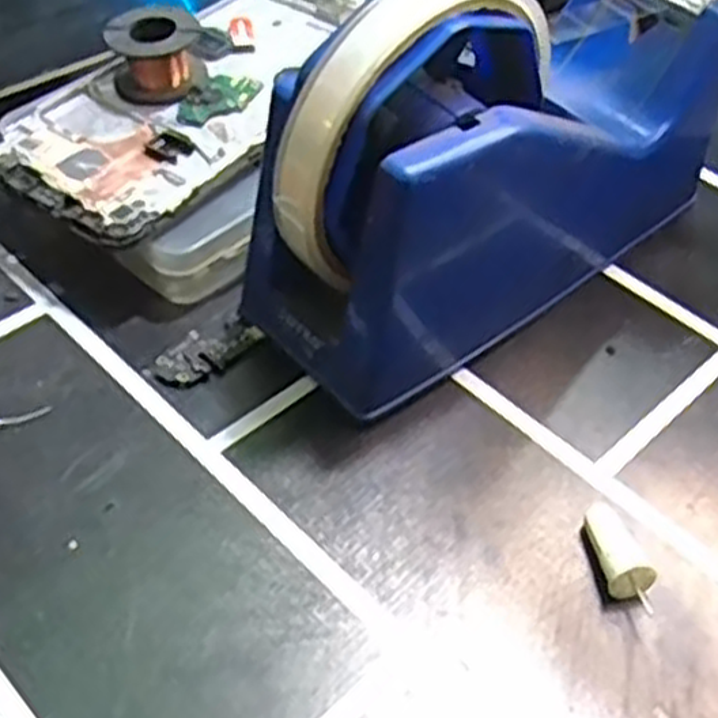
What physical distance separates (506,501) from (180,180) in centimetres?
13.6

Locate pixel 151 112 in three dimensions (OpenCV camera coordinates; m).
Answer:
(-0.067, -0.080, 0.310)

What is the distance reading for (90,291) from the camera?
0.29 metres

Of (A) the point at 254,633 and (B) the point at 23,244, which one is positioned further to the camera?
(B) the point at 23,244

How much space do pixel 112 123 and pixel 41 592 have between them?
15.4 centimetres

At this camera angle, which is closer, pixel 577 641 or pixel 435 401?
pixel 577 641

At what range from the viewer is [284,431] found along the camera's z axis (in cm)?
25.8

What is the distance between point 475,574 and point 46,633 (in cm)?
9.9

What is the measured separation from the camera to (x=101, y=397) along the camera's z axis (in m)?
0.26

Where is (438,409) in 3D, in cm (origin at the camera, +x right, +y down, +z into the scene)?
(2.2, 1.4, 26.6)

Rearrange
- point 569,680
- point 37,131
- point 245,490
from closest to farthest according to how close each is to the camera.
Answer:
1. point 569,680
2. point 245,490
3. point 37,131

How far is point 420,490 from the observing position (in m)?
0.25

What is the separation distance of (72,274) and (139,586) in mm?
113

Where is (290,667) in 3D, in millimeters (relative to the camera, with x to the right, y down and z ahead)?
(-15, 68, 213)

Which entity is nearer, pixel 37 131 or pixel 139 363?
pixel 139 363

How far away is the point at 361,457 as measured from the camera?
25.4 centimetres

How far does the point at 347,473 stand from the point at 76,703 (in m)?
0.08

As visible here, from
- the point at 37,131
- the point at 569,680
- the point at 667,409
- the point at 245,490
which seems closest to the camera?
the point at 569,680

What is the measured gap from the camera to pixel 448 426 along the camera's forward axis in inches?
10.29

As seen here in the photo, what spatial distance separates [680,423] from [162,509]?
0.14m

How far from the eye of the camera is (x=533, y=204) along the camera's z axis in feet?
1.02

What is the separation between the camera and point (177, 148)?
29.5 centimetres

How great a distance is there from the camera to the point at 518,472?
0.823ft
